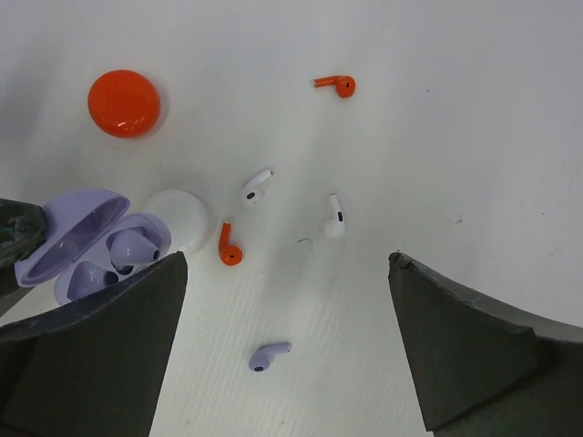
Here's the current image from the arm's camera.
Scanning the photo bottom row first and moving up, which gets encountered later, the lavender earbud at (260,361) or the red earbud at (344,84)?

the red earbud

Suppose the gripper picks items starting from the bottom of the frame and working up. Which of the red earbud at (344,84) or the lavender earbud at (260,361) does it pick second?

the red earbud

